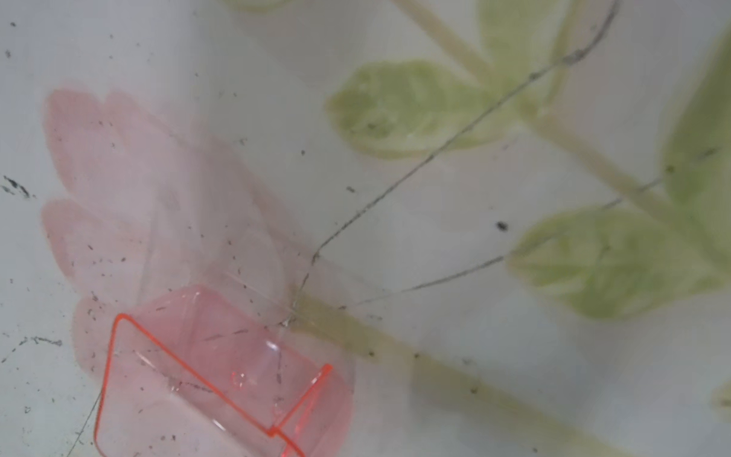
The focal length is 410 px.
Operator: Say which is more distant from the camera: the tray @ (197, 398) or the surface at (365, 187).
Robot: the tray @ (197, 398)
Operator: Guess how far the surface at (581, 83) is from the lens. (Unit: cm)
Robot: approximately 8.1 cm
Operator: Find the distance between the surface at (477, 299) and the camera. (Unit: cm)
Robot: approximately 9.5 cm
